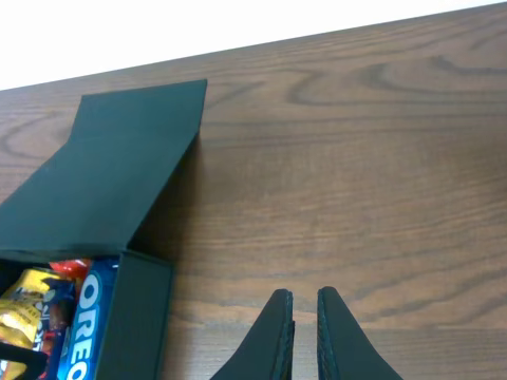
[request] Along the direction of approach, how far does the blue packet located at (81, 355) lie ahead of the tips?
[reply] ~120 millimetres.
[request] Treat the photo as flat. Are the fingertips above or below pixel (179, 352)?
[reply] Above.
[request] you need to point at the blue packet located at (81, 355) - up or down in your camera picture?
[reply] Down.
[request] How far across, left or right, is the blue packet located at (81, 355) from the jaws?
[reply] Left 176 millimetres.
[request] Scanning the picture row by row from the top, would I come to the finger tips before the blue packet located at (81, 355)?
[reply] Yes.
